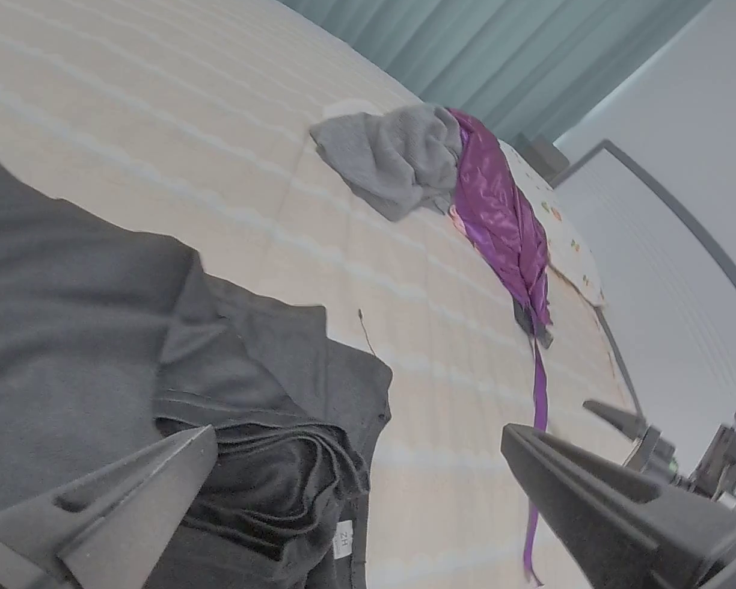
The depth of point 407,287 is 30.8 centimetres.
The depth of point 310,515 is 13.3 centimetres.
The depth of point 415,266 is 33.8 centimetres.
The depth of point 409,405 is 23.1 centimetres.
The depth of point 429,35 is 113.0 centimetres.
